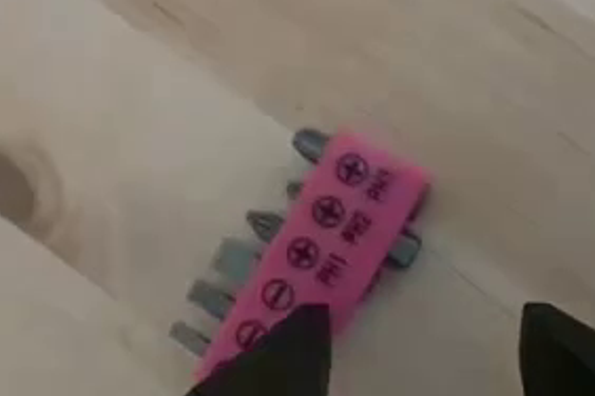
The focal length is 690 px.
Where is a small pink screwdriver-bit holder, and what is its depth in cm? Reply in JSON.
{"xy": [366, 186], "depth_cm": 11.3}
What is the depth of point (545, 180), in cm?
11.6
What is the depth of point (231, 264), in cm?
12.3
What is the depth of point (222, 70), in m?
0.124
